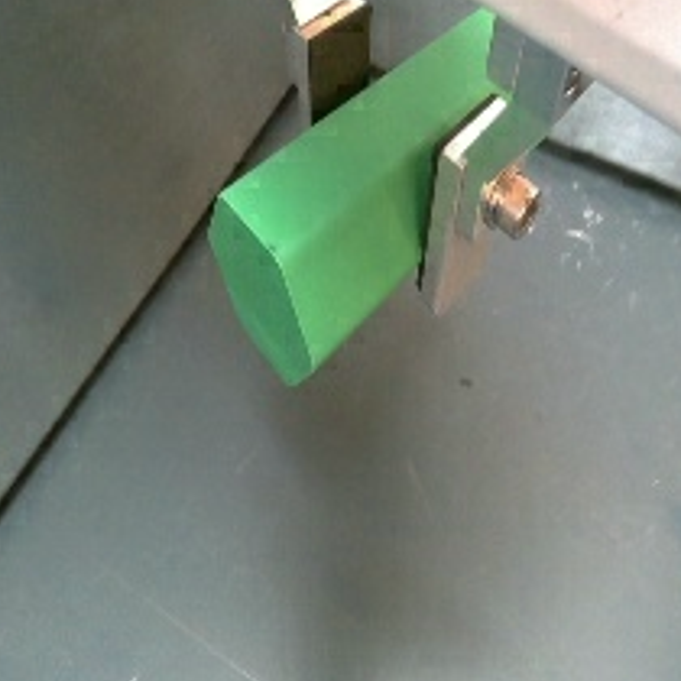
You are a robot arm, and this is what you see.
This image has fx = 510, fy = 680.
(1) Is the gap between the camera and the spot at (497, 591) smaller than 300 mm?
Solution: Yes.
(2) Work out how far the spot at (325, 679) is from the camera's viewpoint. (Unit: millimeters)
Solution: ~172 mm.
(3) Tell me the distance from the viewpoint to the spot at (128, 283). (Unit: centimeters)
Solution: ~22.5 cm.
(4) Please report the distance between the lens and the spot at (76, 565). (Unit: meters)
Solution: ~0.187 m.
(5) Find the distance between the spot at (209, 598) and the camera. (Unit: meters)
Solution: ~0.183 m.
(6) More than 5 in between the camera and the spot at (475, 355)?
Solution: Yes.
